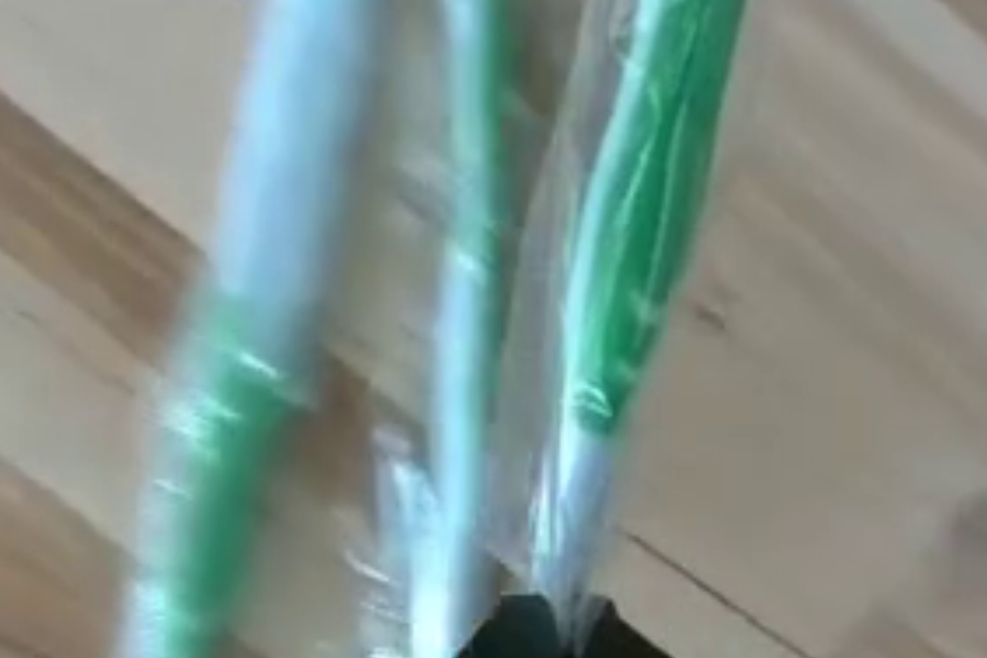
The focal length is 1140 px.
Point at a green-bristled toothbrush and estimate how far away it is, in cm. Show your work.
Position in the image: (309, 82)
Opposite edges: (184, 342), (310, 373)
Size in the image = sqrt((310 - 184)**2 + (373 - 342)**2) = 130 px
Physical size ~ 1.9 cm
Depth = focal length * physical size / size in the image = 1140 * 1.9 / 130 = 16.7 cm
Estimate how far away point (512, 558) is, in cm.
16.3
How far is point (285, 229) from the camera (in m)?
0.16
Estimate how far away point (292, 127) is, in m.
0.16
